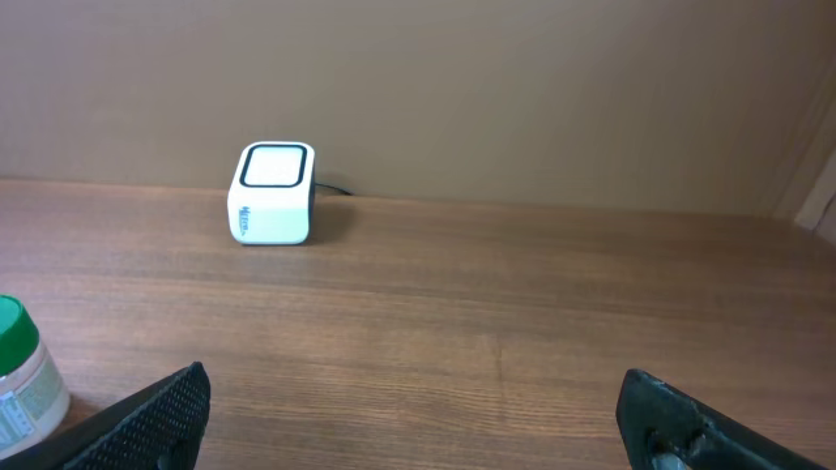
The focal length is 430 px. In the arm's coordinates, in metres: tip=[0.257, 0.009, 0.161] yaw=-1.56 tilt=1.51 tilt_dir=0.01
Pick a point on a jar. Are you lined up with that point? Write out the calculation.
Jar: pixel (33, 389)
Where the gripper would land if lowered straight down: below the image
Error right in the image ≈ -0.209 m
Error up in the image ≈ 0.097 m
Image right, in the arm's axes = (cos(yaw), sin(yaw)) = (cos(-1.56), sin(-1.56)) = (0.011, -1.000)
Image up, in the arm's axes = (-sin(yaw), cos(yaw)) = (1.000, 0.011)
Move = error right × image right + error up × image up = -0.209 × (0.011, -1.000) + 0.097 × (1.000, 0.011) = (0.095, 0.210) m
Goal = tip + move = (0.257, 0.009) + (0.095, 0.210) = (0.352, 0.219) m
Length of the move = √(0.095² + 0.210²) = 0.230 m
Lined up (within 0.02 m)? 0.230 ≥ 0.02, so no
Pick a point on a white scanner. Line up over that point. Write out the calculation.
White scanner: pixel (271, 189)
Where the gripper would land if lowered straight down: below the image
Error right in the image ≈ -0.160 m
Error up in the image ≈ 0.377 m
Image right, in the arm's axes = (cos(yaw), sin(yaw)) = (cos(-1.56), sin(-1.56)) = (0.011, -1.000)
Image up, in the arm's axes = (-sin(yaw), cos(yaw)) = (1.000, 0.011)
Move = error right × image right + error up × image up = -0.160 × (0.011, -1.000) + 0.377 × (1.000, 0.011) = (0.375, 0.164) m
Goal = tip + move = (0.257, 0.009) + (0.375, 0.164) = (0.632, 0.173) m
Length of the move = √(0.375² + 0.164²) = 0.409 m
Lined up before moving (within 0.02 m)? 0.409 ≥ 0.02, so no
